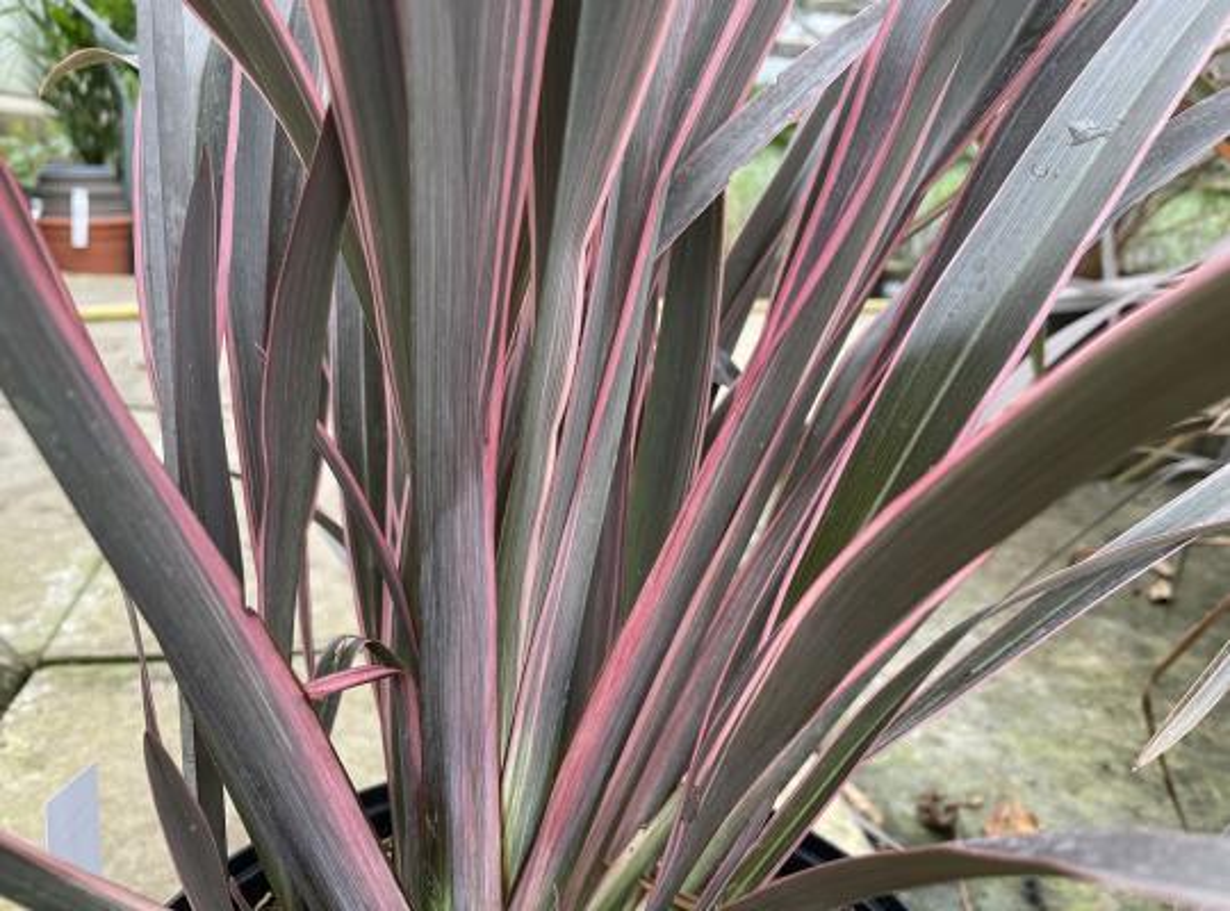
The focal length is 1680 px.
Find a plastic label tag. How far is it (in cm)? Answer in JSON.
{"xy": [76, 823], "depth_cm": 87.9}
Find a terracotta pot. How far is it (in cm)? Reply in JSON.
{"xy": [92, 215], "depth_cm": 238.4}
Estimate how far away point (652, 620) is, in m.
0.840
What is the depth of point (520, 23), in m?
0.746
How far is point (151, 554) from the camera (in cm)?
75.9
